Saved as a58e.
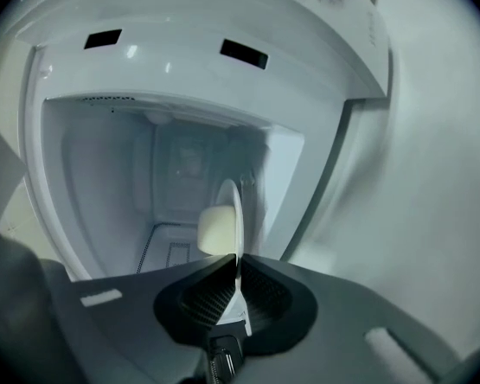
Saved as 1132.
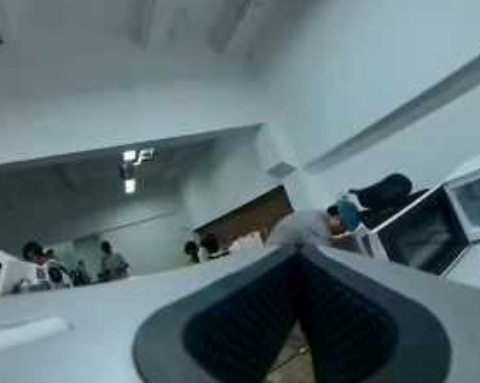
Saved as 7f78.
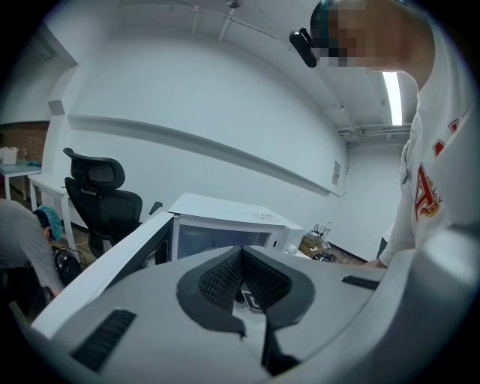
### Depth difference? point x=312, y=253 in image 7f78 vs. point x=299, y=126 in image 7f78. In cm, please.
29.4 cm

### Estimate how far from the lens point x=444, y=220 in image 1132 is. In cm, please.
71.4 cm

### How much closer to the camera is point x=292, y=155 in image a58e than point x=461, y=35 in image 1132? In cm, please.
92.6 cm

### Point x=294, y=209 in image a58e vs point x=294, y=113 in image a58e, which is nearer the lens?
point x=294, y=113 in image a58e

